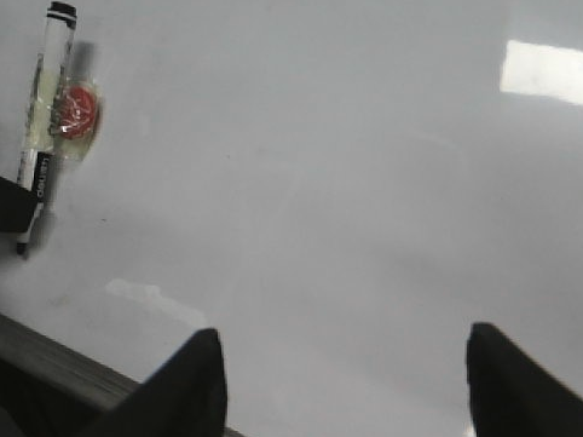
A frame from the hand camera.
How far away is the marker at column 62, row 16 from the hand's fingertips, in centimeters? Answer in a sentence. The marker sits 29 cm from the gripper's fingertips.
